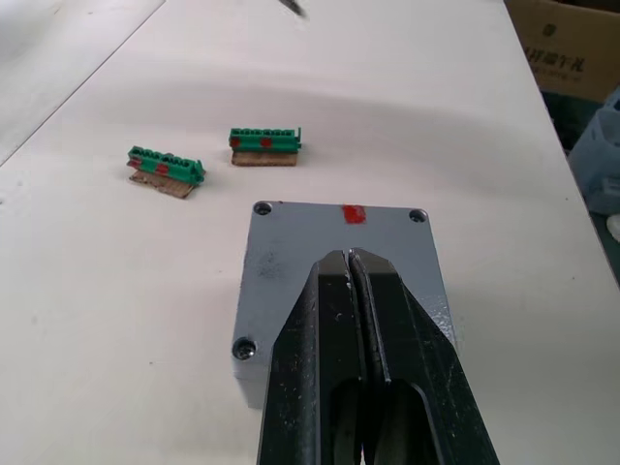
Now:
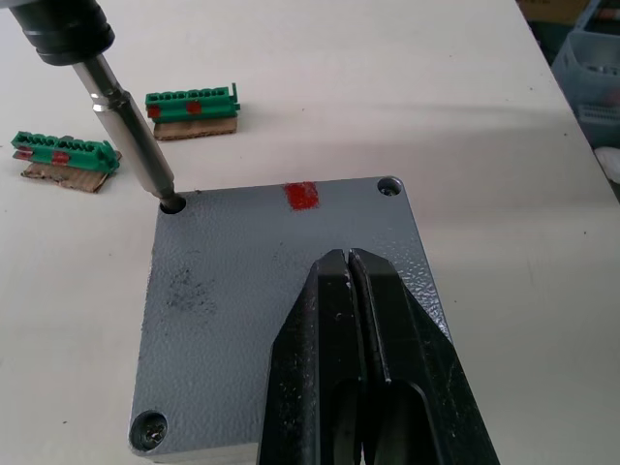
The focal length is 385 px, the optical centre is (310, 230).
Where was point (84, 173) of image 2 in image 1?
[176, 183]
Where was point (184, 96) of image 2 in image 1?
[260, 133]
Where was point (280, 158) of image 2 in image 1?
[329, 189]
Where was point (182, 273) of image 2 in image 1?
[268, 255]
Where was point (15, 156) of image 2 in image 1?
[128, 164]
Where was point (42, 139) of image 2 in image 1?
[150, 153]
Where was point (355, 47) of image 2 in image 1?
[397, 109]
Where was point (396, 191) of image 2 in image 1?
[422, 220]
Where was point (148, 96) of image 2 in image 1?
[232, 130]
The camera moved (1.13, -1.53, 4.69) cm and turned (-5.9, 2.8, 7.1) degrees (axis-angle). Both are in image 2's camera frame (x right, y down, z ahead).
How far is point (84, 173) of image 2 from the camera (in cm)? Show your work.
In image 1: (176, 183)
Lens distortion: small
Without the rotation = (176, 183) rotated by (5.9, -2.8, -7.1) degrees = (145, 160)
Shift in x = 145 - 84 = 61 px
Pixels from centre = 145 - 310 = -165 px
Depth = (focal length * move right - pixels from centre * move ahead) / shift = (385 * 1.13 - (-165) * 4.69) / 61 = (435.05 - (-773.85)) / 61 = 1208.9 / 61 = 19.8 cm
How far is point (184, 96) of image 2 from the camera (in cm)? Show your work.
In image 1: (260, 133)
Lens distortion: small
Without the rotation = (260, 133) rotated by (5.9, -2.8, -7.1) degrees = (224, 97)
Shift in x = 224 - 184 = 40 px
Pixels from centre = 224 - 310 = -86 px
Depth = (focal length * move right - pixels from centre * move ahead) / shift = (385 * 1.13 - (-86) * 4.69) / 40 = (435.05 - (-403.34)) / 40 = 838.39 / 40 = 21.0 cm
